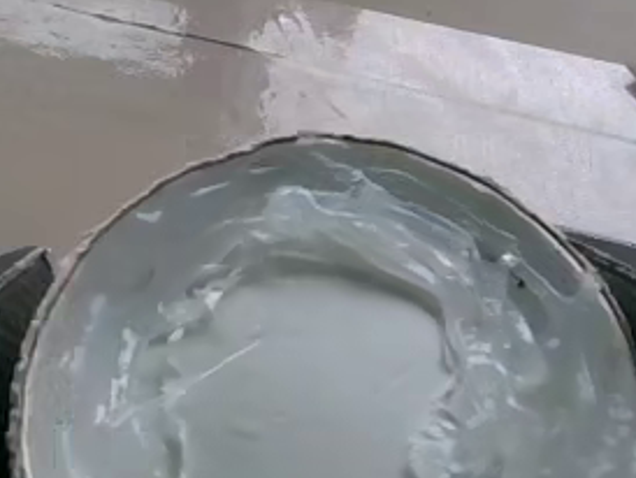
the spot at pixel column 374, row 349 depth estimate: 8 cm
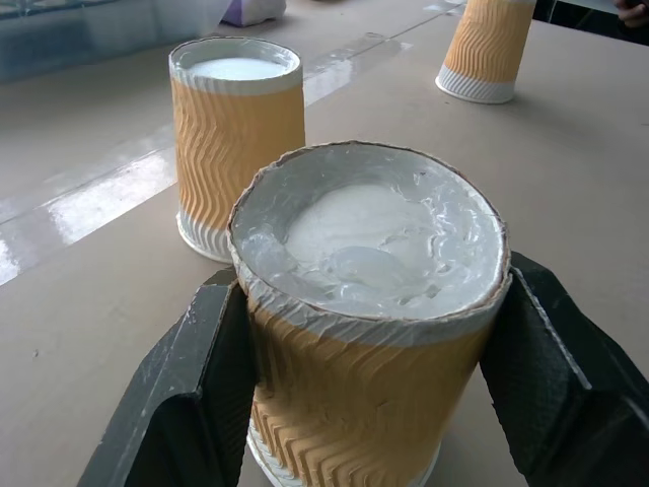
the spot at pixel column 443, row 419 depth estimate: 9 cm
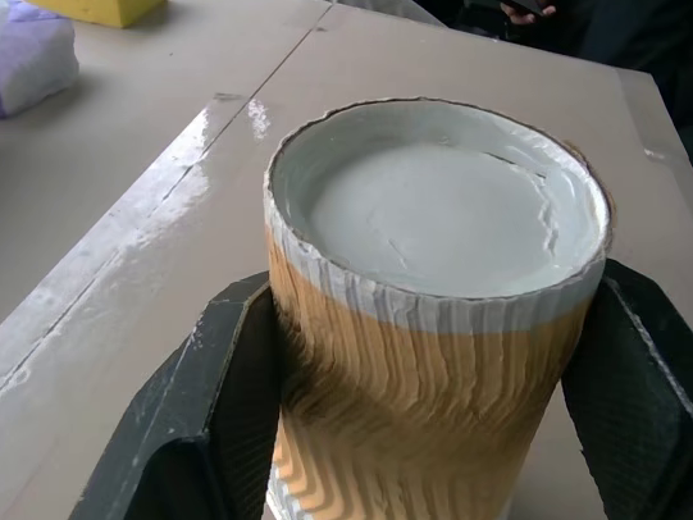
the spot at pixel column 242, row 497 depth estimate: 7 cm
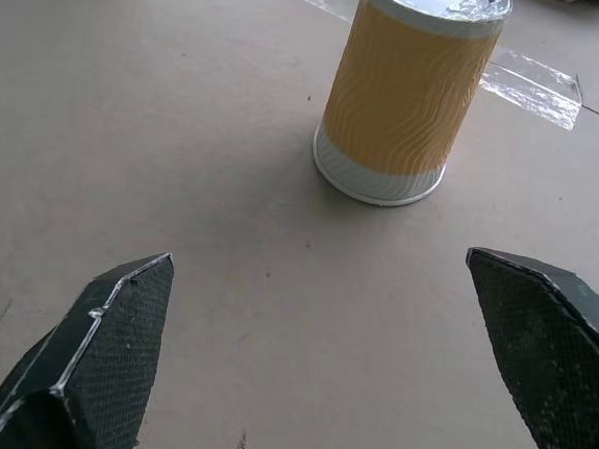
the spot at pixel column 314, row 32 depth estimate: 28 cm
